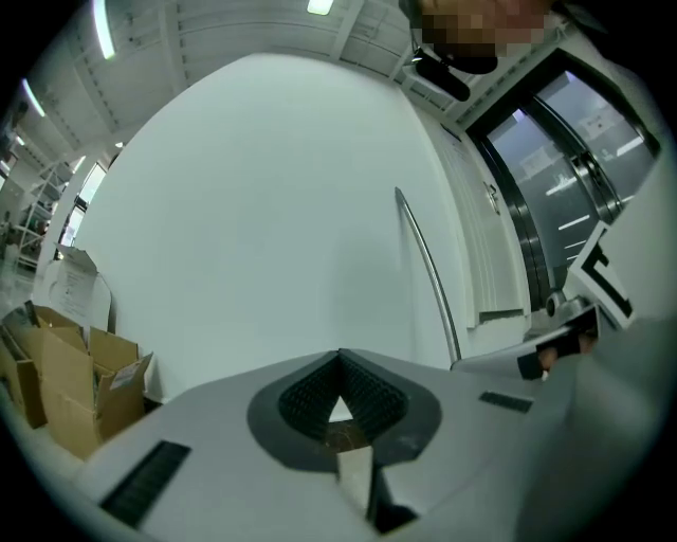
### What's the camera depth reading for the spot at pixel 474,340? (in cm) A rough figure will do.
49 cm

### Find the distance between the spot at pixel 224,374 and the camera. (in cm) A rough figure will do.
24 cm

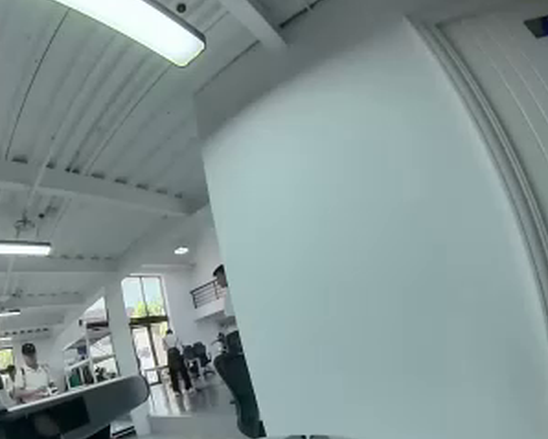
### What's the camera depth reading for the spot at pixel 81,370? (in cm) A rough figure will do.
421 cm

### Find the distance between the spot at pixel 70,188 and the camera. (in cm) A rough figure will do.
250 cm

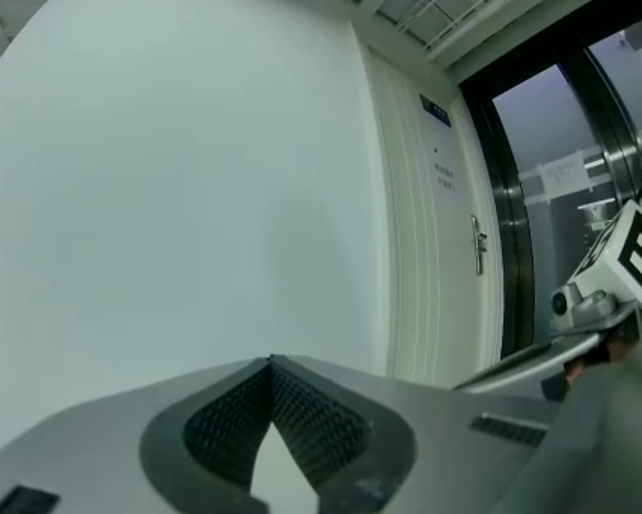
### What's the camera depth reading for the spot at pixel 101,94? (in cm) A rough figure will do.
35 cm

### Find the distance between the spot at pixel 174,205 and the camera. (in cm) A rough figure will do.
45 cm

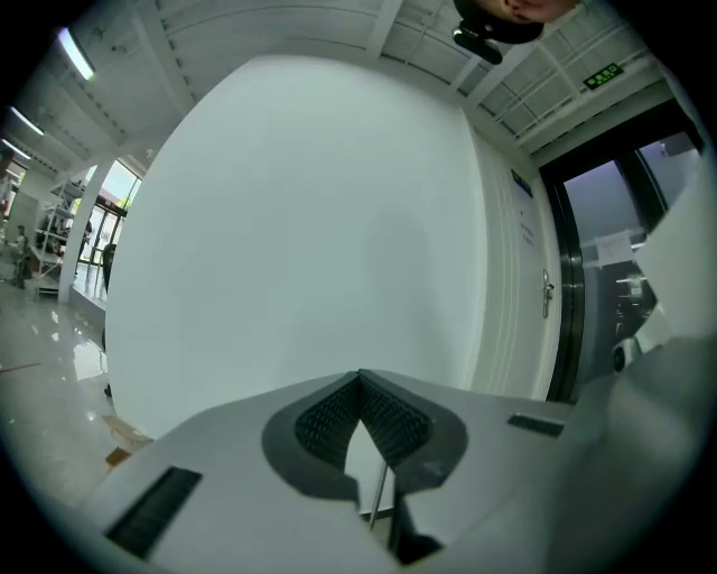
### What's the camera depth reading for the spot at pixel 365,348? (in cm) A rough figure will do.
48 cm

### Find the distance between the spot at pixel 452,239 and the camera. (in cm) A rough figure will do.
59 cm

